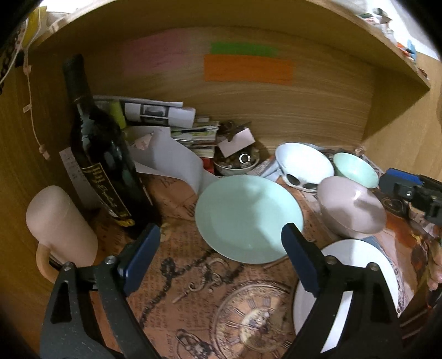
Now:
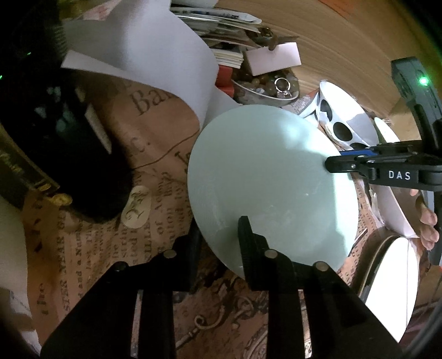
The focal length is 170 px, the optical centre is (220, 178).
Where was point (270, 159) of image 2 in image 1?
[235, 205]
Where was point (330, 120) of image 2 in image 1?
[284, 174]
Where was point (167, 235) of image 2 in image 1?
[179, 244]
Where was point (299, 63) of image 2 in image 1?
[253, 141]
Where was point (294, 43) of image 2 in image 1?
[247, 128]
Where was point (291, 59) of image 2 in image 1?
[247, 140]
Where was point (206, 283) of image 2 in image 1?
[195, 265]
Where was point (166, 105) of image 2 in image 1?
[177, 183]
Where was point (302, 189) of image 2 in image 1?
[255, 220]
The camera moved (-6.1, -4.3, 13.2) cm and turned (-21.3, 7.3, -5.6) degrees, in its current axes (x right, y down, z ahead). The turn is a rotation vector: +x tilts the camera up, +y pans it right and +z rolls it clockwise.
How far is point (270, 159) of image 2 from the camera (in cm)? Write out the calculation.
Same point in image 1: (235, 205)
Lens distortion: small
Corrected for the turn = (235, 205) rotated by (21.3, -7.3, 5.6) degrees = (214, 141)
Parallax in x = 214 - 270 = -56 px
Pixels from centre = 214 - 220 = -6 px
Depth = (focal length * move right - pixels from centre * move ahead) / parallax = (170 * (-6.1) - (-6) * 13.2) / (-56) = (-1037 - (-79.2)) / (-56) = -957.8 / (-56) = 17.1 cm
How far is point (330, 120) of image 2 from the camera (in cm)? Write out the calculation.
Same point in image 1: (284, 174)
Lens distortion: too large to triangulate
Depth ≈ 19.3 cm
